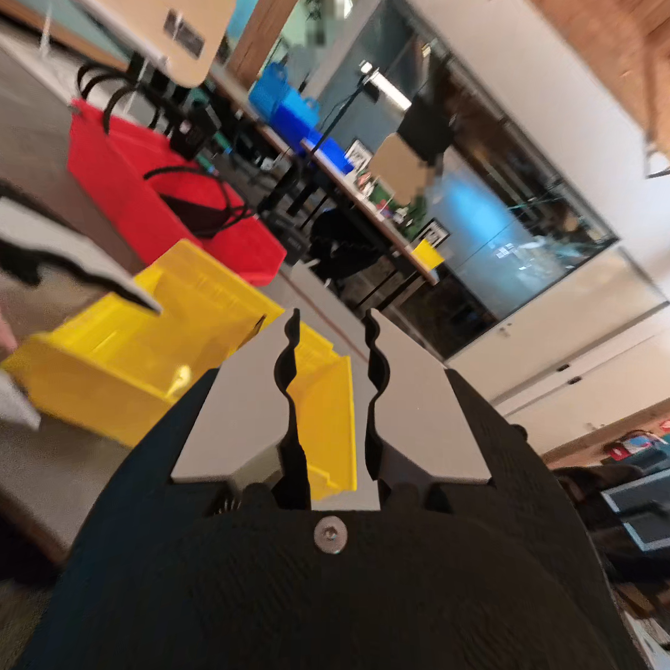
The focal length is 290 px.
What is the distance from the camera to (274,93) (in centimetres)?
197.5

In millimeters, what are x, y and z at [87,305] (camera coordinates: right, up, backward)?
(-280, 33, -321)

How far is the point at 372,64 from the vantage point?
3.46 metres

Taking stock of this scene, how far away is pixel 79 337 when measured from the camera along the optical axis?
0.23 meters

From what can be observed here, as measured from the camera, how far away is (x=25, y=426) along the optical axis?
0.733ft

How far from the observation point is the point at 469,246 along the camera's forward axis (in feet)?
12.22

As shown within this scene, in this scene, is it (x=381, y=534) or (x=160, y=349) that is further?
(x=160, y=349)

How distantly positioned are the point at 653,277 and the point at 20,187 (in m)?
5.00

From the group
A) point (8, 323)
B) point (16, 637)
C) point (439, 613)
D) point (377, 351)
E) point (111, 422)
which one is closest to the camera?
point (439, 613)

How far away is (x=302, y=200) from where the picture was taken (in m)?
2.21

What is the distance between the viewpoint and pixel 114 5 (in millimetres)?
530

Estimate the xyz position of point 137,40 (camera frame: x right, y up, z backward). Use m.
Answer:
(-0.384, 0.570, -0.555)

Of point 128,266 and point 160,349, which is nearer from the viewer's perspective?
point 160,349

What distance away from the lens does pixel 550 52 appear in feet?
9.48

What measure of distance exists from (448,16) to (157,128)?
3915mm

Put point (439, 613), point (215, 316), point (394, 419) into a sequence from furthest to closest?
1. point (215, 316)
2. point (394, 419)
3. point (439, 613)

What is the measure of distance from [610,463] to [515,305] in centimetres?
202.1

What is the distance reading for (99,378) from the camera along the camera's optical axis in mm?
199

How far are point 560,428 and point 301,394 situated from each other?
5.15 meters

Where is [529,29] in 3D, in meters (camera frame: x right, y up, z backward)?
(1.929, 3.032, -2.875)

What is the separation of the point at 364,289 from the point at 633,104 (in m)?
3.14

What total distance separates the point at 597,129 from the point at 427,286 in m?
2.31
